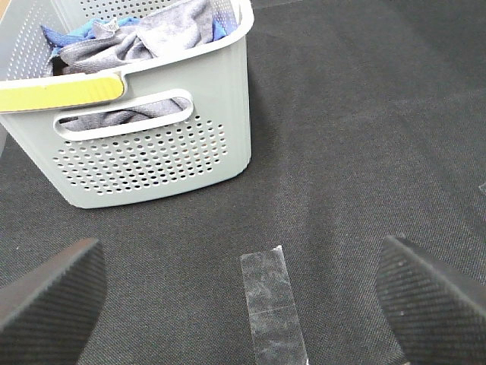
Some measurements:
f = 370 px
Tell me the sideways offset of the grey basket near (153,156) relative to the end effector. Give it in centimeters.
Left 8.7 cm.
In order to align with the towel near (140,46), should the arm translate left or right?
Left.
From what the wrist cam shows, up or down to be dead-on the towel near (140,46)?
Up.
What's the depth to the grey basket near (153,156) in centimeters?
About 38.5 cm.
